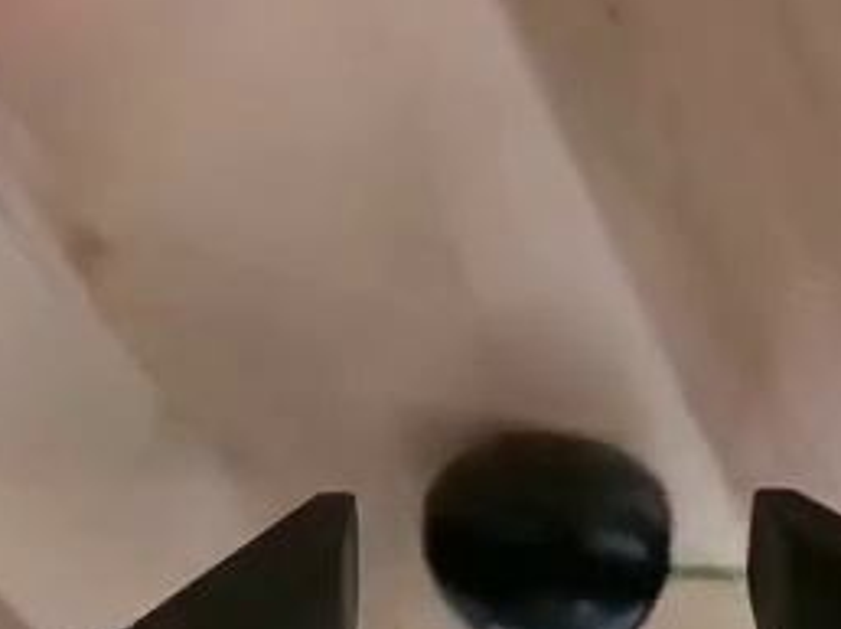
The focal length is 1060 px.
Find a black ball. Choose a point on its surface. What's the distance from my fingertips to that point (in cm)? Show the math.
Where the fingertips would meet: pixel (567, 535), depth ≈ 10.9 cm
Black ball: pixel (545, 503), depth ≈ 11.1 cm
Ahead = object depth − fingertip depth = 11.1 − 10.9 = 0.2 cm
Right of the fingertips ≈ -0.2 cm
Down from the fingertips ≈ -0.3 cm
Total distance = √(ahead² + right² + down²) = √(0.2² + (-0.2)² + (-0.3)²) = 0.4 cm
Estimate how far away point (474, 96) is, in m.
0.097
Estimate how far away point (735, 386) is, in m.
0.115
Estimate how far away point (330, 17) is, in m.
0.093
